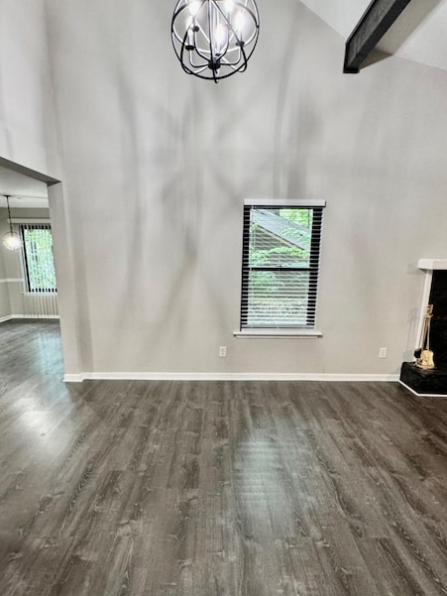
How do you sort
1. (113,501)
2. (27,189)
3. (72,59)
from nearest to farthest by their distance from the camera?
(113,501) < (72,59) < (27,189)

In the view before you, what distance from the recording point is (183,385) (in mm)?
3990

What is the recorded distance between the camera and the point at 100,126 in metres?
3.83

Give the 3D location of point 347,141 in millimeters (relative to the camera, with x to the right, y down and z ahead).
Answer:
(1292, -1605, 3892)

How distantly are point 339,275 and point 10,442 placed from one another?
3.64 meters

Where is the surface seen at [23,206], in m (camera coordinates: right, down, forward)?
(-4.24, -1.87, 7.51)

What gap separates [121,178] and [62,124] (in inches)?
30.2

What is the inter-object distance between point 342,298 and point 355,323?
34 centimetres

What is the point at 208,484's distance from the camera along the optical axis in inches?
87.6

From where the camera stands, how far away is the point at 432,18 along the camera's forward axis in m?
3.21

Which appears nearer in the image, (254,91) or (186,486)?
(186,486)

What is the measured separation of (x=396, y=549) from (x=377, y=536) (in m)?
0.11

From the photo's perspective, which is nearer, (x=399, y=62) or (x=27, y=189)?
(x=399, y=62)

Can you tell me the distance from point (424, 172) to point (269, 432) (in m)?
3.19

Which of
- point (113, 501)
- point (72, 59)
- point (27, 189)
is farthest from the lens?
point (27, 189)

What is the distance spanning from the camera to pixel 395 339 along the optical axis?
414 cm

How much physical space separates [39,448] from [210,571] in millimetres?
1783

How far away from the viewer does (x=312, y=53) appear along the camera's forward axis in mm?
3796

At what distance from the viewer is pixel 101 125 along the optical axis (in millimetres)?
3824

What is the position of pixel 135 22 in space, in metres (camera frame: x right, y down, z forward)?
(-0.88, -2.68, 3.74)

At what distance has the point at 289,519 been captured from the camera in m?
1.94

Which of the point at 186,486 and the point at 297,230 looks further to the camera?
the point at 297,230

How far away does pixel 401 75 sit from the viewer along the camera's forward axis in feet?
12.5
